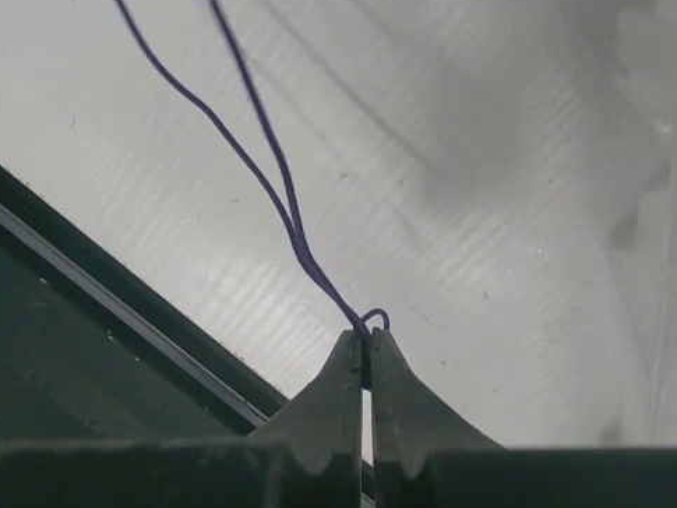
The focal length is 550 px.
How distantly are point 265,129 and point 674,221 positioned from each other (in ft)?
0.45

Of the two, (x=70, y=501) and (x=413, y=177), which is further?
(x=413, y=177)

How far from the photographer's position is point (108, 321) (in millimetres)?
256

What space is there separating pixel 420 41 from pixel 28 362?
24.4 centimetres

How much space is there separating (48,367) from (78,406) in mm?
26

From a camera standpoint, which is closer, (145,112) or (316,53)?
(316,53)

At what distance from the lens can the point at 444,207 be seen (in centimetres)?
18.7

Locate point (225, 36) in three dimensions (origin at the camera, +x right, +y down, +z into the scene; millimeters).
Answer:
(-37, -71, 183)

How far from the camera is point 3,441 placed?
31.7cm

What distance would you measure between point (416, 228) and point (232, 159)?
71mm

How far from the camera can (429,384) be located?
0.730 feet

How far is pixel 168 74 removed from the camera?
19.4cm

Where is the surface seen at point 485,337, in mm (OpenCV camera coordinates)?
(56, 32, 205)

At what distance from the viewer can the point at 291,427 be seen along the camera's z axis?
0.08 metres

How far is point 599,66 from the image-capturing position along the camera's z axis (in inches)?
6.10

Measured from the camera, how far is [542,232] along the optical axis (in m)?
0.18

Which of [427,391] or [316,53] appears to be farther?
[316,53]

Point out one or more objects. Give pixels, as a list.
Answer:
- purple strand [311, 267]
